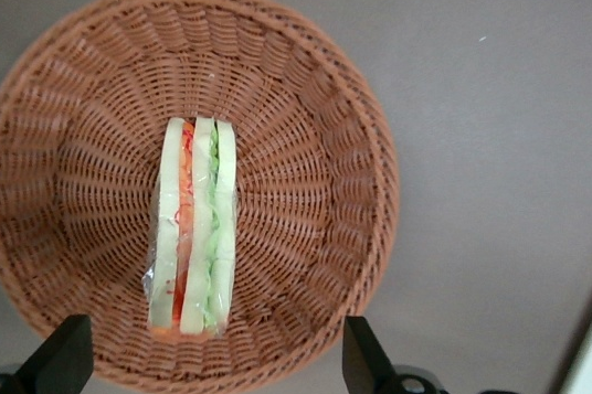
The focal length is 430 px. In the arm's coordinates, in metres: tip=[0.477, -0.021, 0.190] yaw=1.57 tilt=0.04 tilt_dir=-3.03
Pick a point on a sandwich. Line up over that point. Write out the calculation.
Sandwich: pixel (191, 230)
Where the gripper would land: (232, 252)
Offset right in the image ~ -0.024 m
Offset up in the image ~ 0.015 m
Image right, in the arm's axes = (cos(yaw), sin(yaw)) = (cos(1.57), sin(1.57)) = (0.001, 1.000)
Image up, in the arm's axes = (-sin(yaw), cos(yaw)) = (-1.000, 0.001)
Move = offset right * image right + offset up * image up = -0.024 * (0.001, 1.000) + 0.015 * (-1.000, 0.001) = (-0.015, -0.024) m
Goal = tip + move = (0.477, -0.021) + (-0.015, -0.024) = (0.462, -0.045) m
Distance to move = sqrt((-0.015)**2 + (-0.024)**2) = 0.028 m
Lined up before the move (within 0.02 m)? 0.028 >= 0.02, so no
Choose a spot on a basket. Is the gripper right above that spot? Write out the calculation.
Basket: pixel (41, 181)
Where the gripper would land: (232, 252)
Offset right in the image ~ -0.148 m
Offset up in the image ~ 0.037 m
Image right, in the arm's axes = (cos(yaw), sin(yaw)) = (cos(1.57), sin(1.57)) = (0.001, 1.000)
Image up, in the arm's axes = (-sin(yaw), cos(yaw)) = (-1.000, 0.001)
Move = offset right * image right + offset up * image up = -0.148 * (0.001, 1.000) + 0.037 * (-1.000, 0.001) = (-0.037, -0.148) m
Goal = tip + move = (0.477, -0.021) + (-0.037, -0.148) = (0.440, -0.169) m
Distance to move = sqrt((-0.037)**2 + (-0.148)**2) = 0.153 m
Lined up (within 0.02 m)? 0.153 >= 0.02, so no
